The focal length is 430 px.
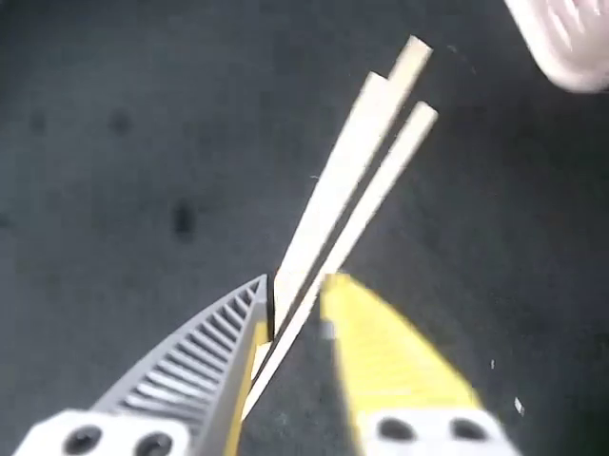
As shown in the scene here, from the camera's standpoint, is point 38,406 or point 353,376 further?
point 38,406

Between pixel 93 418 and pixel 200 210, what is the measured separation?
200 millimetres

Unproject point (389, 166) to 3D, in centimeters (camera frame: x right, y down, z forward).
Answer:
(4.6, -3.5, 23.1)

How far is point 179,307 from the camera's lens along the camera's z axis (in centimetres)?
27.3

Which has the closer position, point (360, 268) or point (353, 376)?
point (353, 376)

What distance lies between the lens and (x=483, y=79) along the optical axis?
0.22 m

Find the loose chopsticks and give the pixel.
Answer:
(354, 185)

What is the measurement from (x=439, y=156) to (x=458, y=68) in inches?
1.76

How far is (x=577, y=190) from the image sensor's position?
0.21 m

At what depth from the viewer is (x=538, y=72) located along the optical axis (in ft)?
0.69

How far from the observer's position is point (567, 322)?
0.702 ft

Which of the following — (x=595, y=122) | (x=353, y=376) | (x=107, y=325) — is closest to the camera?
(x=353, y=376)

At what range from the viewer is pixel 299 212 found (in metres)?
0.25

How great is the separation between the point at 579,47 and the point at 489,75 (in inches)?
1.53

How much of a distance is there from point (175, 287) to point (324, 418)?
4.77 inches

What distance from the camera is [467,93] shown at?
8.62 inches

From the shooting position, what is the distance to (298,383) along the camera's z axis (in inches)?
10.02

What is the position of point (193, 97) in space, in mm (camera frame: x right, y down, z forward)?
(-67, -81, 262)
